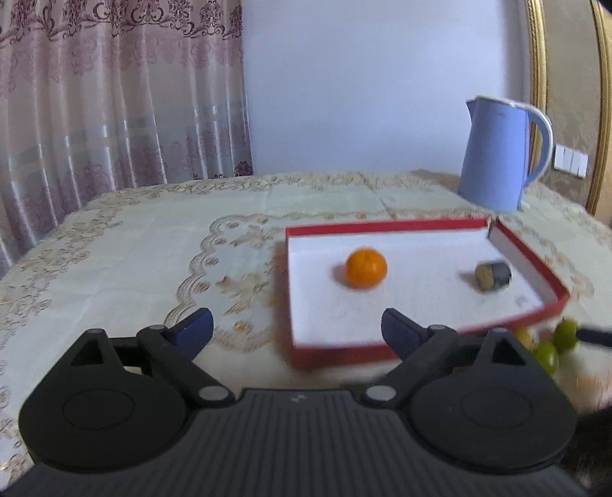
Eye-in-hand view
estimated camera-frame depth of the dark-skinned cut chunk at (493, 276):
10 inches
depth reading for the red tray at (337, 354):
8 inches
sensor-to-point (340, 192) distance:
22 inches
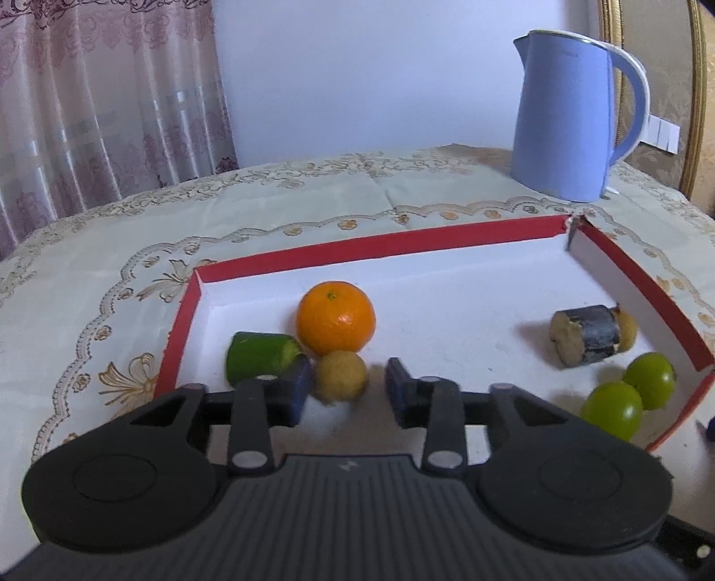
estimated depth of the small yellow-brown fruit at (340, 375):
6 inches
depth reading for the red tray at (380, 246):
9 inches
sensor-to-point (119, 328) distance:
9 inches
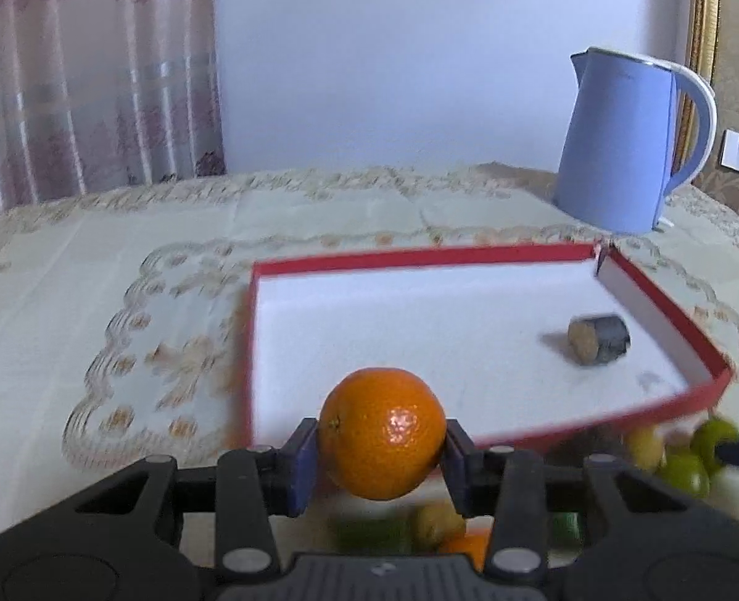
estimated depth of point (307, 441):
5 inches
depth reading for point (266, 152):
50 inches
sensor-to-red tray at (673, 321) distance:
12 inches
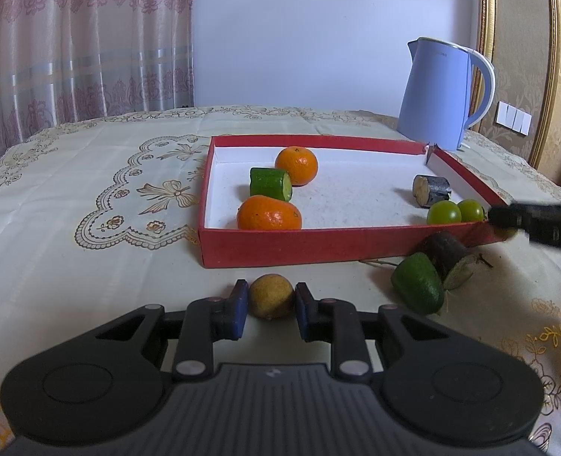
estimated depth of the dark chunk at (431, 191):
10 inches
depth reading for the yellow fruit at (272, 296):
6 inches
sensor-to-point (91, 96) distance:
28 inches
